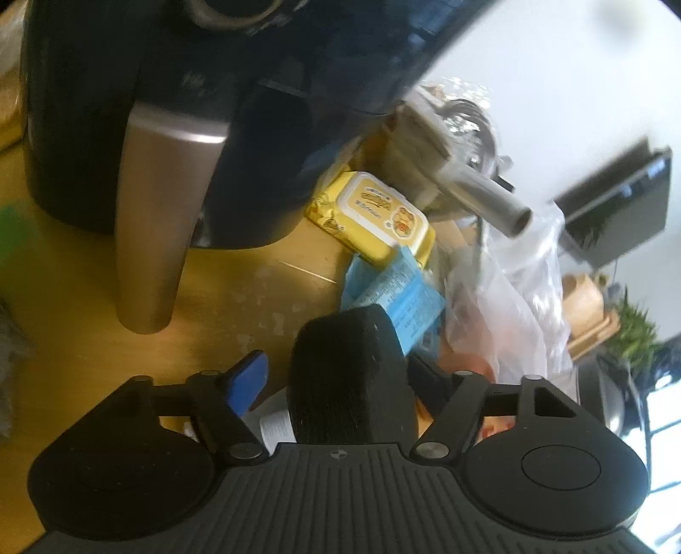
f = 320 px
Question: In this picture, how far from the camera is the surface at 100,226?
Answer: 6.6 inches.

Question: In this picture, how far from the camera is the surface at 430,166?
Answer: 11.1 inches.

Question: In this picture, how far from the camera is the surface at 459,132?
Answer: 11.6 inches.

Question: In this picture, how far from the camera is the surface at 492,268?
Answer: 12.6 inches.

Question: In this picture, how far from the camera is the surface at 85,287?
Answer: 6.3 inches.

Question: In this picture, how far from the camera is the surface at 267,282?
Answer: 9.7 inches.

